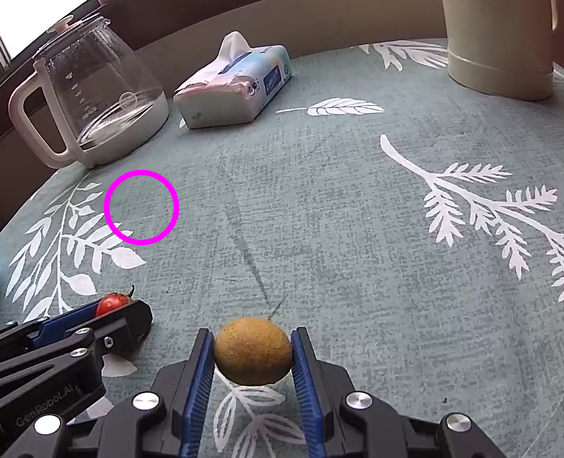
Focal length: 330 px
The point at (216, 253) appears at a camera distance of 7.9 inches.
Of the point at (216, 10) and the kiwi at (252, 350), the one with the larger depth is the point at (216, 10).
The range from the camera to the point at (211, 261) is 7.8 inches.
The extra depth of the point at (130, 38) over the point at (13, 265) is 8.8 inches.
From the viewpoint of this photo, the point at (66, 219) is 11.8 inches away.
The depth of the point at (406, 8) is 17.2 inches.
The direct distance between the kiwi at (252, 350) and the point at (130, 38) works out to 24.3 inches.
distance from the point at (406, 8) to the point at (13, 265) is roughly 26.2 inches
